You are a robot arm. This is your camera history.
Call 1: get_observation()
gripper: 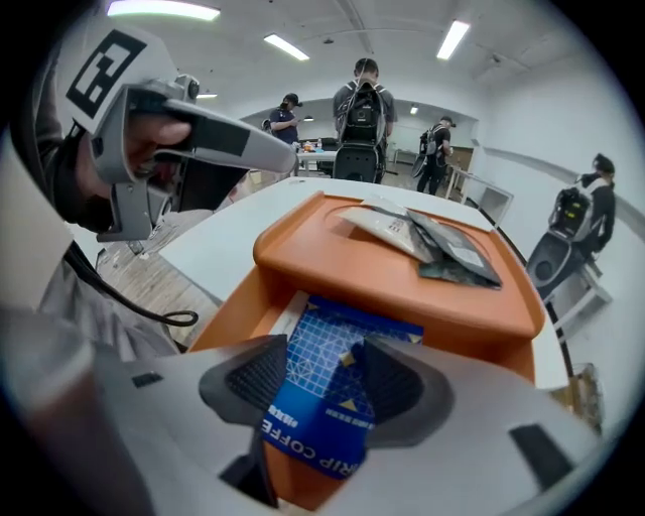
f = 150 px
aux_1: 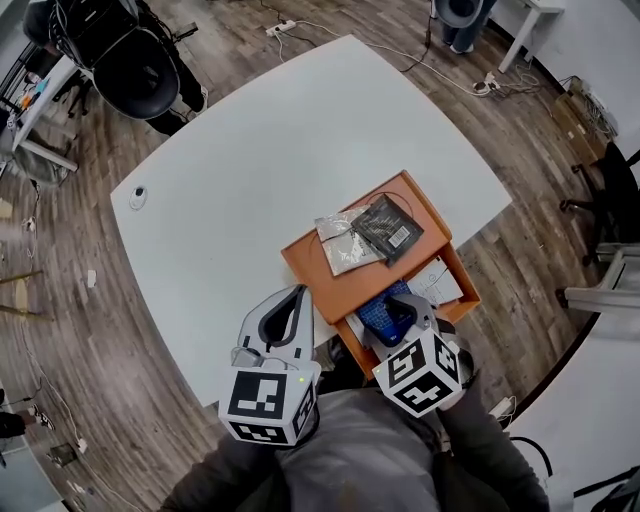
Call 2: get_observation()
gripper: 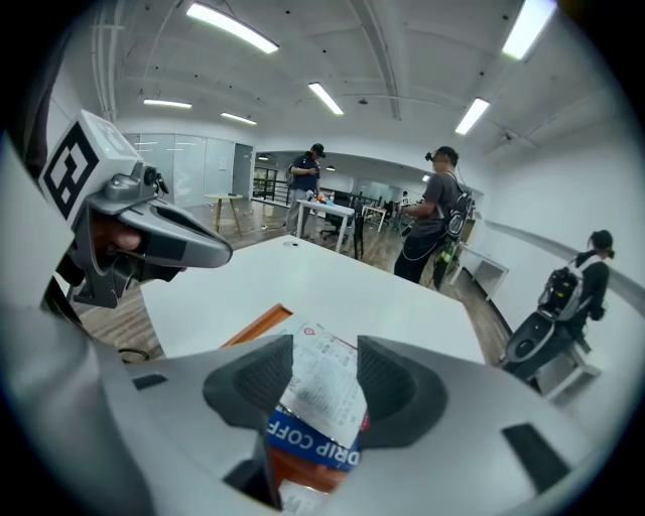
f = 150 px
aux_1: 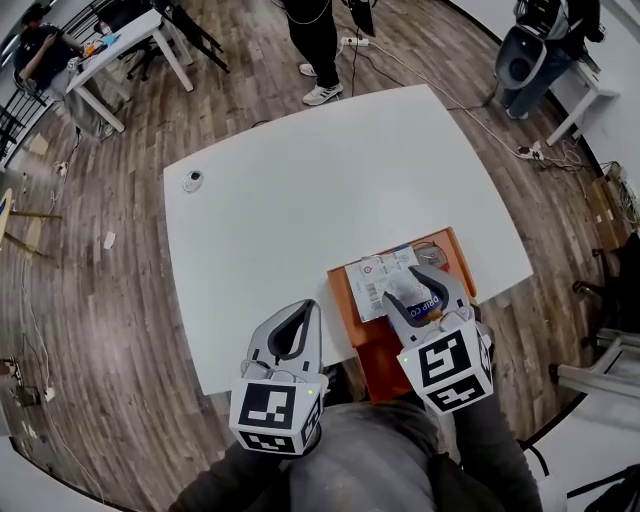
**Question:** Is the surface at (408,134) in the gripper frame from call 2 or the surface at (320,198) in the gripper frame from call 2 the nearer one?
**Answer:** When the surface at (408,134) in the gripper frame from call 2 and the surface at (320,198) in the gripper frame from call 2 are compared by distance to the camera, the closer is the surface at (320,198) in the gripper frame from call 2.

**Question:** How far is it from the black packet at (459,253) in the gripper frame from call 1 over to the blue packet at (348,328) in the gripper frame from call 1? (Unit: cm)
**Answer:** The Euclidean distance from the black packet at (459,253) in the gripper frame from call 1 to the blue packet at (348,328) in the gripper frame from call 1 measures 10.3 centimetres.

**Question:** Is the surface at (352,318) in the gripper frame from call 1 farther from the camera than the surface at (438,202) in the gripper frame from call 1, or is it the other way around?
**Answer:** For the surface at (352,318) in the gripper frame from call 1 versus the surface at (438,202) in the gripper frame from call 1, the deeper object is the surface at (438,202) in the gripper frame from call 1.

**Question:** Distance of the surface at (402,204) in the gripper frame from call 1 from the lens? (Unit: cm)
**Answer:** The camera is separated from the surface at (402,204) in the gripper frame from call 1 by 38.1 centimetres.

